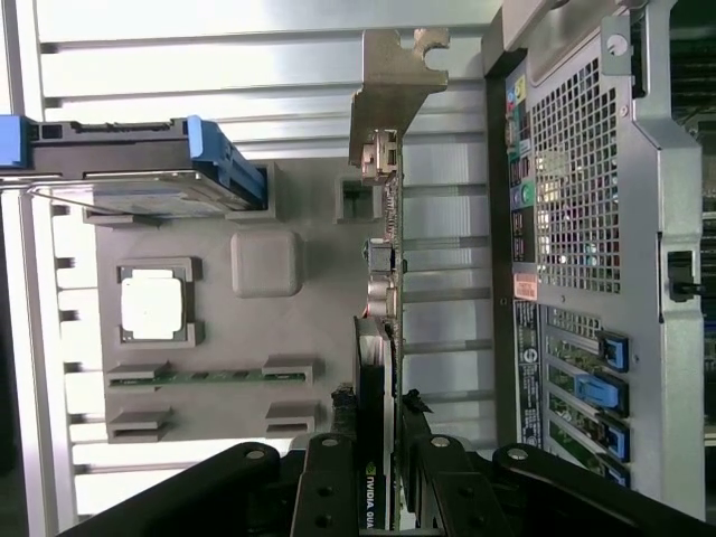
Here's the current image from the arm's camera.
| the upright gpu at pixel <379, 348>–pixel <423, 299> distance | 20.6 cm. |
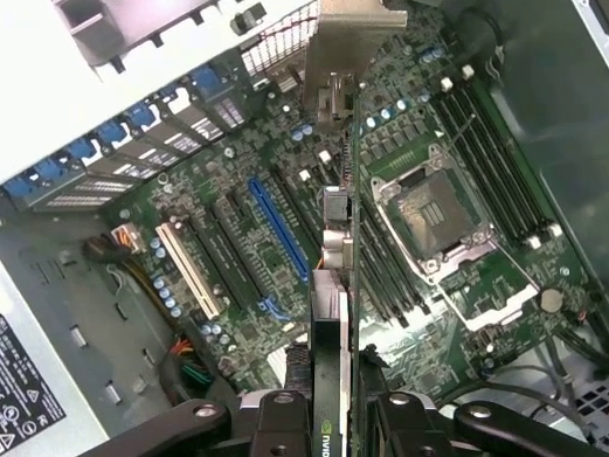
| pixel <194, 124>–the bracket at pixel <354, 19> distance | 20.9 cm. |
